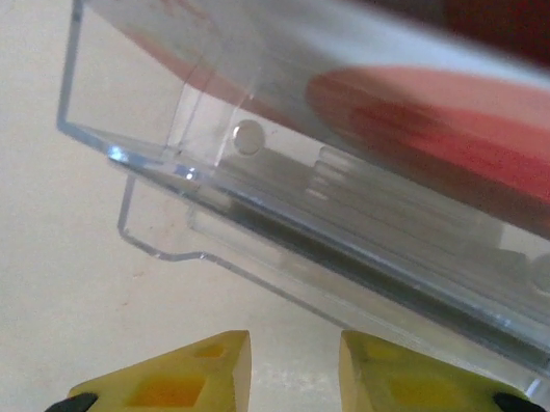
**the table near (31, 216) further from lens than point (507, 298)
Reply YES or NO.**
YES.

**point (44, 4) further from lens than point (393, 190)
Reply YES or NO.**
YES.

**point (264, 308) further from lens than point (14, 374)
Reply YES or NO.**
NO.

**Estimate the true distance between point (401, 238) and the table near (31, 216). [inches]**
Approx. 4.7 in.

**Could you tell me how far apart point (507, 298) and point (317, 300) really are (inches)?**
Approx. 1.8 in.

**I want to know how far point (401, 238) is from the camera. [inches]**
Approx. 3.9 in.

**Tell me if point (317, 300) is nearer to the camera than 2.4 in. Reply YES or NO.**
NO.

